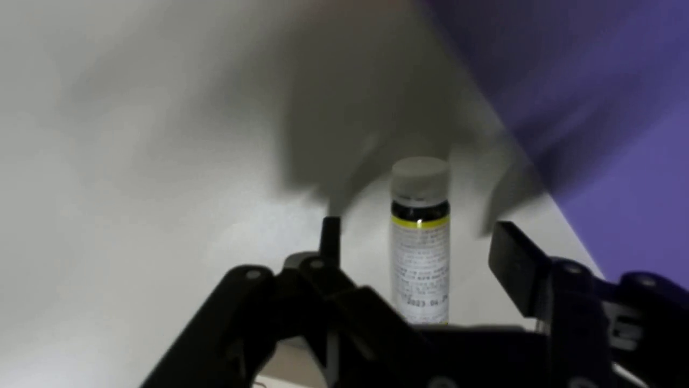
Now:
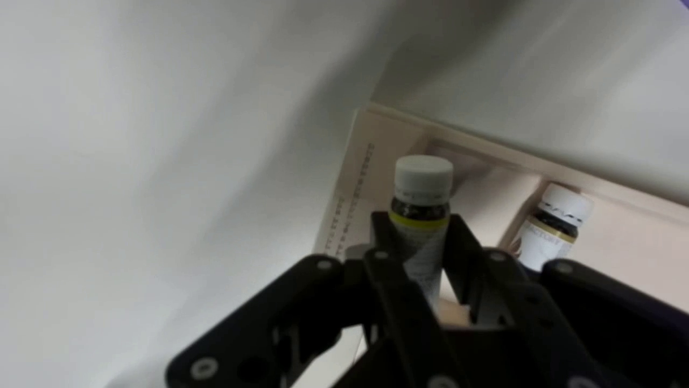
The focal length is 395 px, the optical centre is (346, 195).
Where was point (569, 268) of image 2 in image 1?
on the gripper
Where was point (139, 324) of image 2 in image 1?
out of view
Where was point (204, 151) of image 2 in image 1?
[49, 302]
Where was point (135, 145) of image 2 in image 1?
out of view
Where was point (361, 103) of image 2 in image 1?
hidden
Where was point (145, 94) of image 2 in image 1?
out of view
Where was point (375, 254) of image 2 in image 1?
on the gripper
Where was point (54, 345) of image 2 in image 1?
out of view
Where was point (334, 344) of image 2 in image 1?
on the gripper
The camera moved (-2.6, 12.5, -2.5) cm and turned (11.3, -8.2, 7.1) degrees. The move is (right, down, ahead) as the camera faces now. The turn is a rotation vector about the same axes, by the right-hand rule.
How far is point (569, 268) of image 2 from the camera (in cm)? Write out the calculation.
Same point in image 1: it moves with the camera, so can't triangulate
Depth by eye ~ 11.9 cm
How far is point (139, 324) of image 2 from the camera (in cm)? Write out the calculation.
Same point in image 1: out of view, so can't triangulate
Depth by eye ~ 23.5 cm
